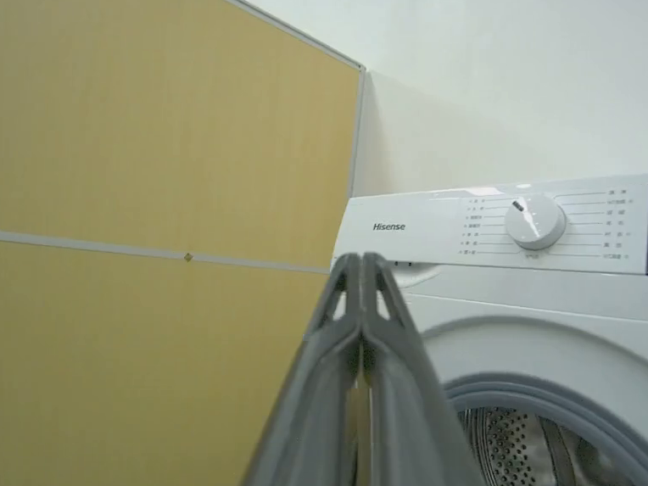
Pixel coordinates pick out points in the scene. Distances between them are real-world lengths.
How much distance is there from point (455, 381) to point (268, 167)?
0.840m

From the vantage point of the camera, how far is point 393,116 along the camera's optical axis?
1.236m

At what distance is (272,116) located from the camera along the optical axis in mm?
1166

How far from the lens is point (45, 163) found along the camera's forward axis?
2.766 ft

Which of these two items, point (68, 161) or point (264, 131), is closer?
point (68, 161)

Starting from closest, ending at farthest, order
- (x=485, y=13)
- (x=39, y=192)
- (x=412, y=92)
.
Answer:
(x=39, y=192) → (x=485, y=13) → (x=412, y=92)

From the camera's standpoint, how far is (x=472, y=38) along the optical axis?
3.433ft

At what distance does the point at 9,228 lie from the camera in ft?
2.672

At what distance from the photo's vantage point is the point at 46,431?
2.871ft

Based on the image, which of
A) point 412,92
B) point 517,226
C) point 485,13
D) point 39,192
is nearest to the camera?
point 517,226

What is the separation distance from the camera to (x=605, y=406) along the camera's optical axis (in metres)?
0.359

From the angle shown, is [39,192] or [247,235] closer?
[39,192]

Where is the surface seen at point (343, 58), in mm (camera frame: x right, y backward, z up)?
(61, -1316, 586)

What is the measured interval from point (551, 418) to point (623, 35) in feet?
2.620

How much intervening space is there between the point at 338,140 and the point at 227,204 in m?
0.439

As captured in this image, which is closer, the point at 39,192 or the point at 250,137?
the point at 39,192

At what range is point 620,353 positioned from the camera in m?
0.354

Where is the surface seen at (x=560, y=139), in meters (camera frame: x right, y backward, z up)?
(0.508, -0.858, 0.224)

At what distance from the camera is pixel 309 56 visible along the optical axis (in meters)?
1.234

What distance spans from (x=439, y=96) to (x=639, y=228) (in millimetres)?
859

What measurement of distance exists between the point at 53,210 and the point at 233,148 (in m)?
0.426

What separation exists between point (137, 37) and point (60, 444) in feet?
2.913

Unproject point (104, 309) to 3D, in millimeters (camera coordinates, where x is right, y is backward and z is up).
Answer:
(-474, -933, -143)
